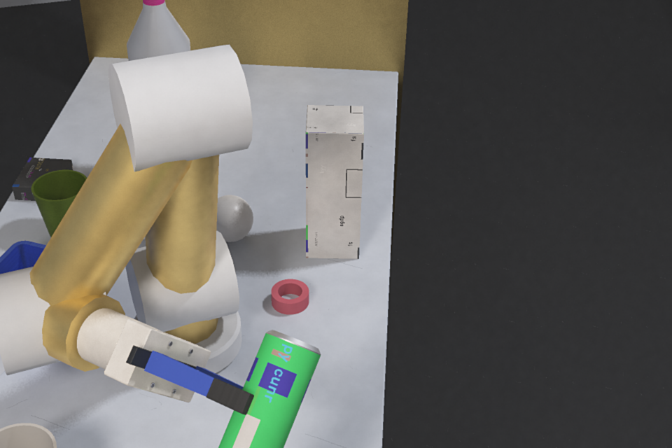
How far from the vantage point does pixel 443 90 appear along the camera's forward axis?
3.21 metres

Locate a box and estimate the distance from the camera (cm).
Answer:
[334,180], 124.2 cm

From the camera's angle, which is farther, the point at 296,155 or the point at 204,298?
the point at 296,155

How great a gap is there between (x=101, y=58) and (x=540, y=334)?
119.2 cm

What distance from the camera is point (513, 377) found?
2.14 m

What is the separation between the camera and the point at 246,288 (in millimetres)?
1267

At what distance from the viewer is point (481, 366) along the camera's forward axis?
216.7cm

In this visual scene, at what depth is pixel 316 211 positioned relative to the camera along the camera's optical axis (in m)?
1.27

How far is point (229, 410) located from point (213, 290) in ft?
0.47

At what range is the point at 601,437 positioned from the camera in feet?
6.58

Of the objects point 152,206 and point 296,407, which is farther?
point 152,206

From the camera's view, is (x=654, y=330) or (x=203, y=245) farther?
(x=654, y=330)

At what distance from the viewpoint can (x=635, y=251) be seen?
8.261 feet

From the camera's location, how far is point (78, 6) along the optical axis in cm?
370.4

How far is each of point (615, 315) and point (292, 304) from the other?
4.360 ft

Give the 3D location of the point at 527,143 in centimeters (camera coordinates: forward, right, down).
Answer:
(294.4, 59.6, -25.0)

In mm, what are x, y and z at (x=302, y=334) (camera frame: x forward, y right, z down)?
(1197, -42, 141)

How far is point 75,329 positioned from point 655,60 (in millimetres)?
2947
